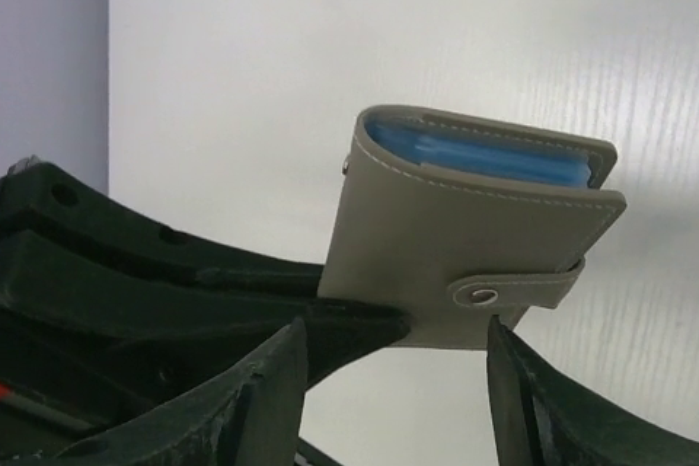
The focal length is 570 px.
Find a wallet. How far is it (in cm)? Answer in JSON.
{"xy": [471, 219], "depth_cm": 15.6}
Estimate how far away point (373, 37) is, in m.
0.388
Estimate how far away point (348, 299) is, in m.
0.195
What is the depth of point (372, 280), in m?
0.185
